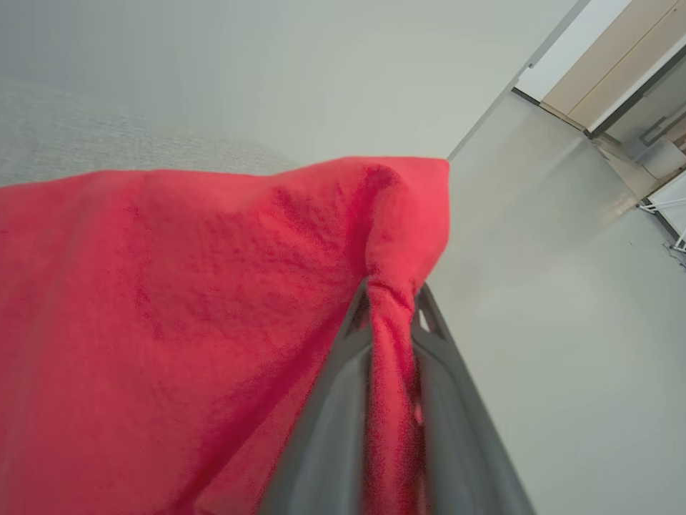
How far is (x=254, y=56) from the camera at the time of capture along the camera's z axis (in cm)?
54.0

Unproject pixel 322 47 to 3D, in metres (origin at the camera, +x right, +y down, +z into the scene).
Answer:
(-0.030, -0.329, 0.554)

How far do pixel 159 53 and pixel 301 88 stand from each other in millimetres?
207

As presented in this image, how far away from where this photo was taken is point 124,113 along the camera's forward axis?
309 millimetres

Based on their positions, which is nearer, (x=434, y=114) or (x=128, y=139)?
(x=128, y=139)

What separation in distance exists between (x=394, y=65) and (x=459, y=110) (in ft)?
0.65

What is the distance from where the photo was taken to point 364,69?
1.969 ft

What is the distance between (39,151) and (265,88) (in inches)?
16.08

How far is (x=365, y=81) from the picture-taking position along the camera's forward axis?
0.62 m

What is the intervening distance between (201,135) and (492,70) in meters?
0.60

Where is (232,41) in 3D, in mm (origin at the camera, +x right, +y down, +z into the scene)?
(-156, -310, 516)

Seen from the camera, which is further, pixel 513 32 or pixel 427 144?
pixel 427 144

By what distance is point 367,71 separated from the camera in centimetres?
60.3

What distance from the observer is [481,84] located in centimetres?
69.0

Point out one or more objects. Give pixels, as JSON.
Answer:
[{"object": "red garment", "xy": [174, 286]}]

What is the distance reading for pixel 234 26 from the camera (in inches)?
19.74

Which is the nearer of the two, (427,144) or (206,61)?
(206,61)

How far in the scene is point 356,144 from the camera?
0.73 m
